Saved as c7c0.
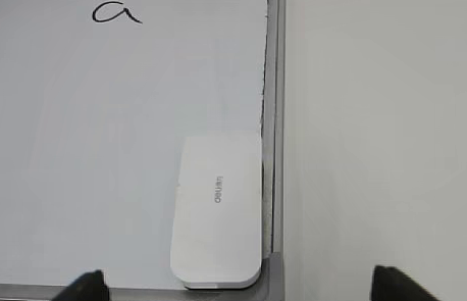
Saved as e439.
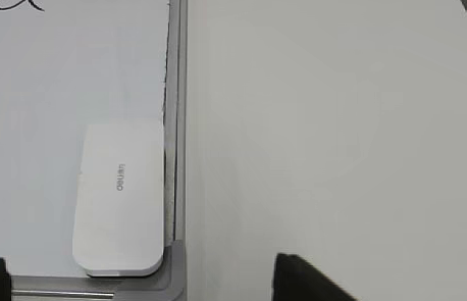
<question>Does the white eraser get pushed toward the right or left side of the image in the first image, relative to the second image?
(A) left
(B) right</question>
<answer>B</answer>
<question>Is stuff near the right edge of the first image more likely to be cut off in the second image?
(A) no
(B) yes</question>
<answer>A</answer>
